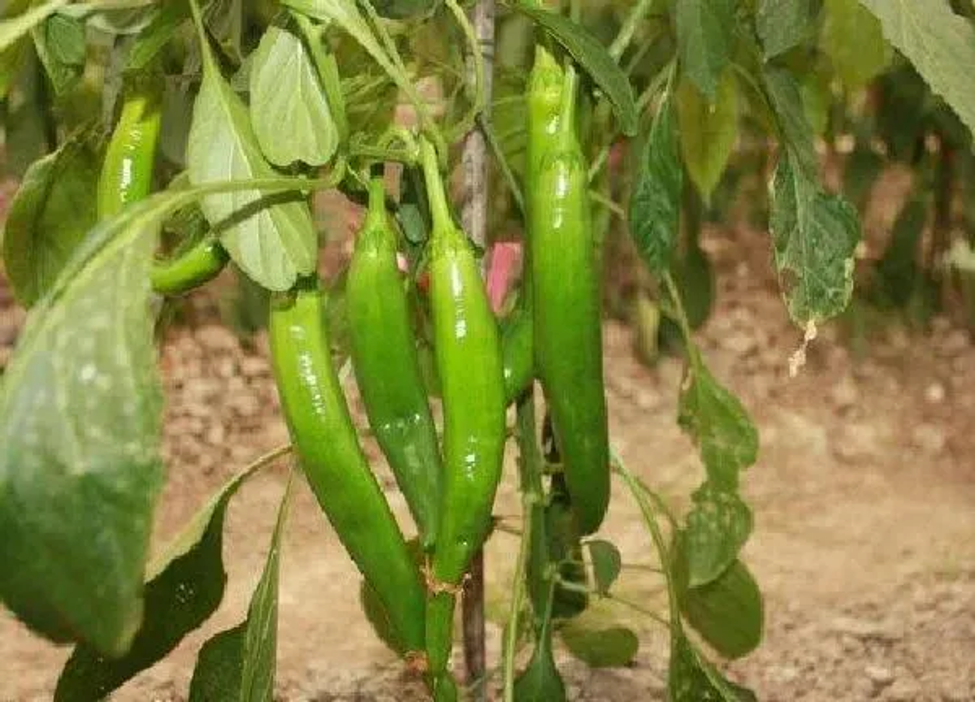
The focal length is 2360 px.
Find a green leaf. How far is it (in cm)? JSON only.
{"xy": [242, 160], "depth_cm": 92.8}
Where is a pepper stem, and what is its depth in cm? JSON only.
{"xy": [434, 186], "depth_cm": 96.0}
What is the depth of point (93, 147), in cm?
110.2
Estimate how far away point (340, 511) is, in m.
1.00
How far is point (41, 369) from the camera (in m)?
0.82
